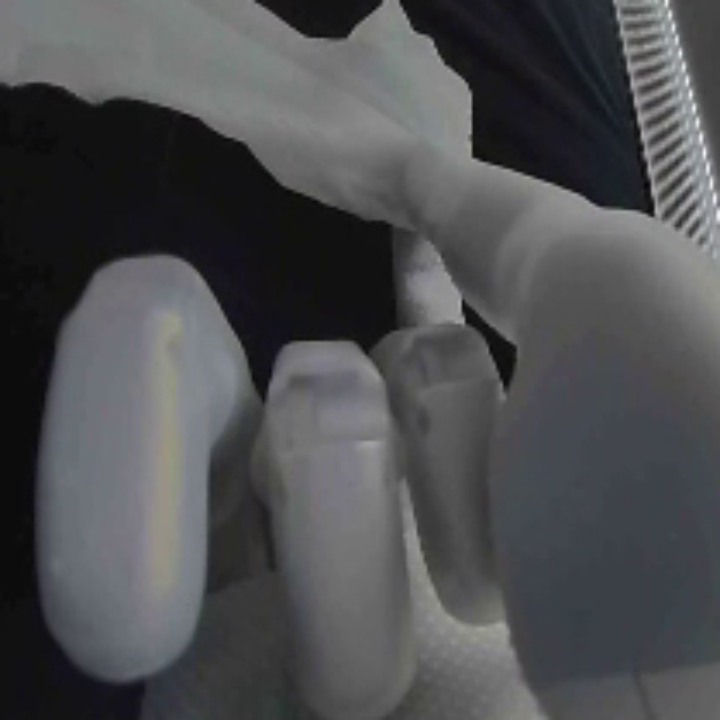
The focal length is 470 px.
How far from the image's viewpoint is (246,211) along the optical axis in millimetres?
618

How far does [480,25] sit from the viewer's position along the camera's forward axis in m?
0.961

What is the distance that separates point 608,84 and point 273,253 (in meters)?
1.302

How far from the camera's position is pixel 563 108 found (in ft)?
3.627

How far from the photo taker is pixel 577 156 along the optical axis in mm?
1107

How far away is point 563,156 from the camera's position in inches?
42.15

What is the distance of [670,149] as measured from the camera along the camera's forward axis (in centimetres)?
121.4

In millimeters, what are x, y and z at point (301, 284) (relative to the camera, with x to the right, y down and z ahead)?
(-81, -81, 645)

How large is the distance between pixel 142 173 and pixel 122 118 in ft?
0.213

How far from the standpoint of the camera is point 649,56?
4.208 feet

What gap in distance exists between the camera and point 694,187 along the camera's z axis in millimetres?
1132

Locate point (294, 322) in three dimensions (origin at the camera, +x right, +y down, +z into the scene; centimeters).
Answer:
(-8.8, -3.9, 63.4)

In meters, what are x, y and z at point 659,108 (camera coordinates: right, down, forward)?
(0.991, -0.702, 1.250)

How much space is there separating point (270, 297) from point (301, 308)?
0.044 meters

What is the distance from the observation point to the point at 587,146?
1142 millimetres
